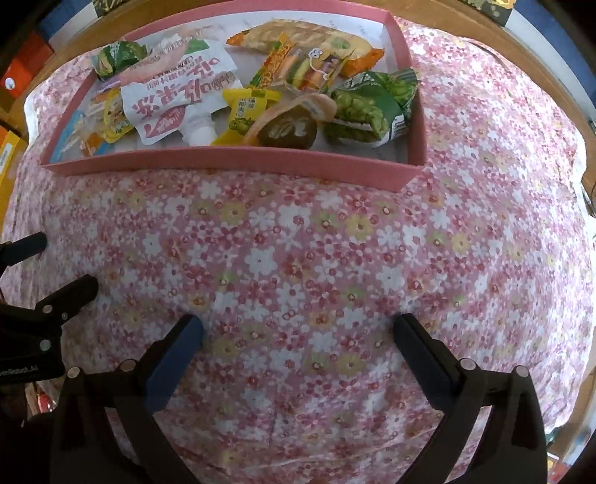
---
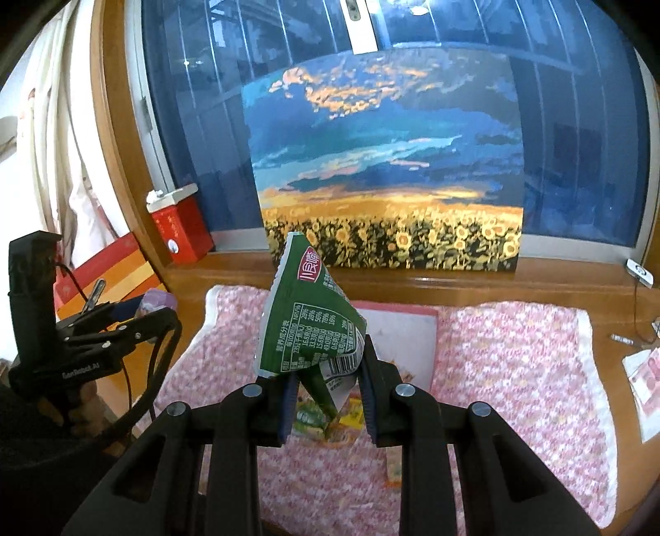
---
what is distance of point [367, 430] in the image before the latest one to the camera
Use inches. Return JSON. {"value_in": 3}
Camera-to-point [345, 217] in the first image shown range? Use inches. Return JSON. {"value_in": 4}
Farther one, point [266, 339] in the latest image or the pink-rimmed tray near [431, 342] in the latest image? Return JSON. {"value": "pink-rimmed tray near [431, 342] in the latest image"}
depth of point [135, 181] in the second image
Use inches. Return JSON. {"value_in": 22}
